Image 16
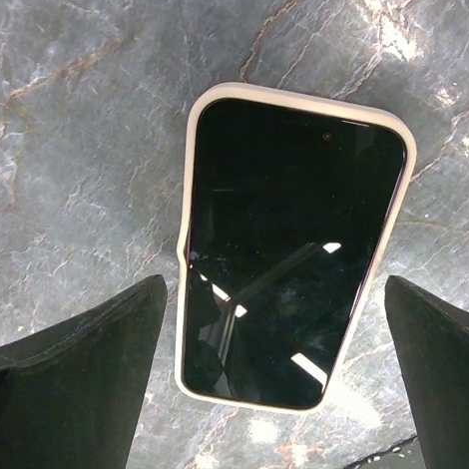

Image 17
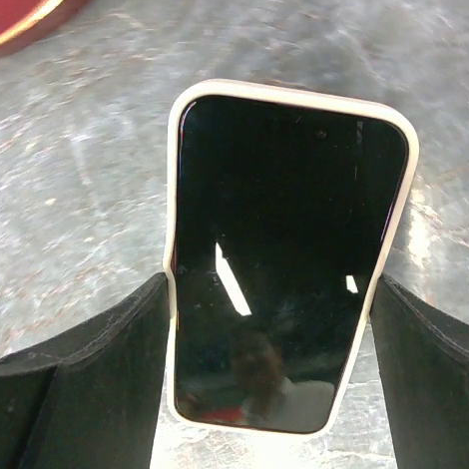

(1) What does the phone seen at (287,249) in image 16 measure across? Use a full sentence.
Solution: A gripper closing on the phone seen at (287,249) in image 16 needs an opening of about 3 inches.
